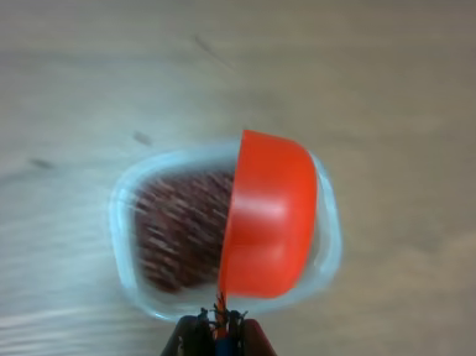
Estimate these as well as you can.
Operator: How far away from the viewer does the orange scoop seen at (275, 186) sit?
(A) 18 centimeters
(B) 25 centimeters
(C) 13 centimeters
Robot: C
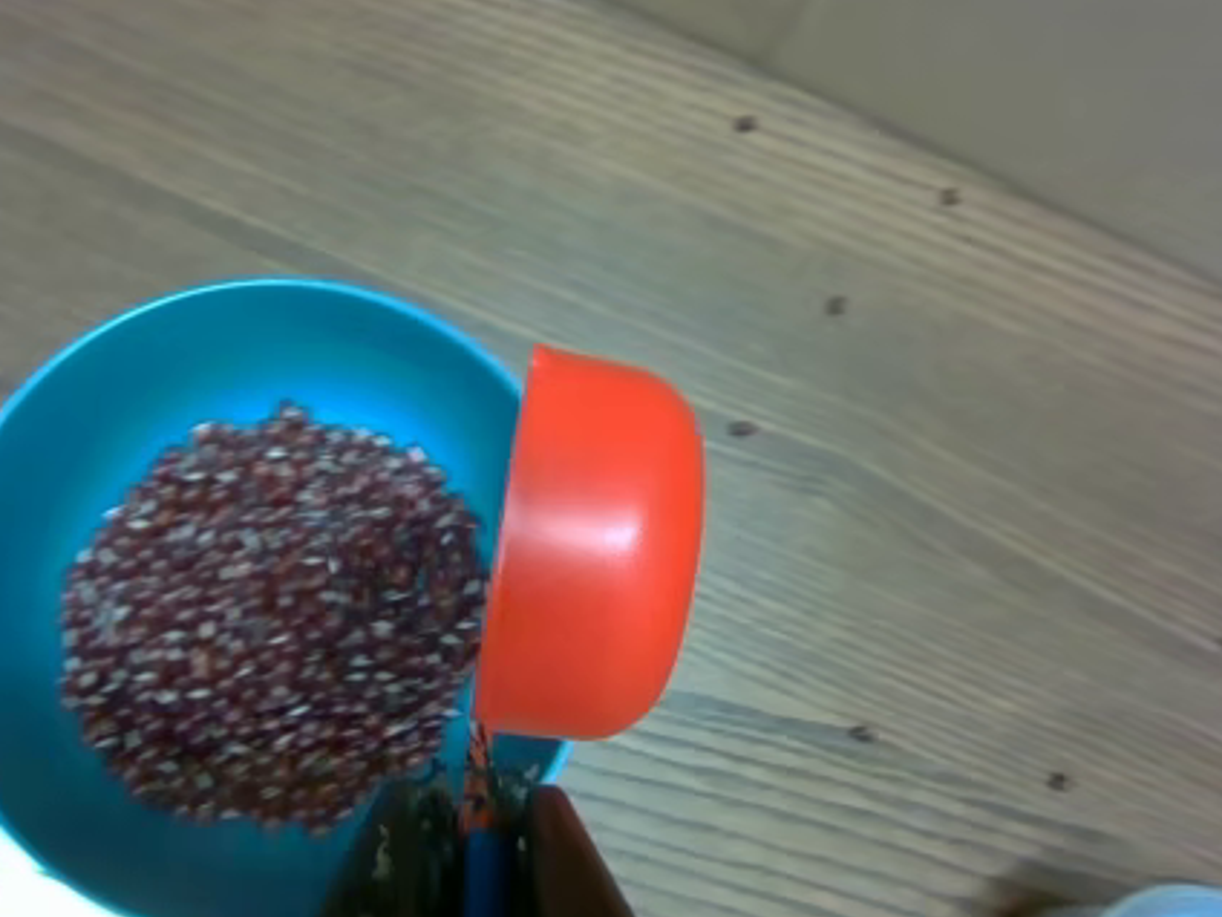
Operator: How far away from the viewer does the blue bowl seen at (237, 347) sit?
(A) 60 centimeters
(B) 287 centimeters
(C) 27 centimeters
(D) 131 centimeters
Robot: C
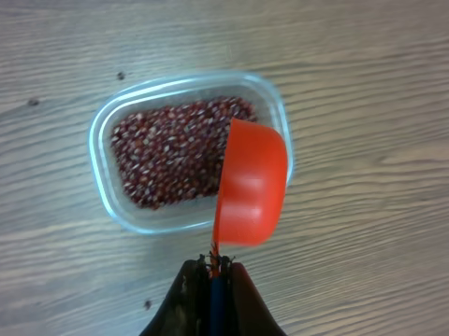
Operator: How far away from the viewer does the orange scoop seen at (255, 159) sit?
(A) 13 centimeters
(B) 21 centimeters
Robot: A
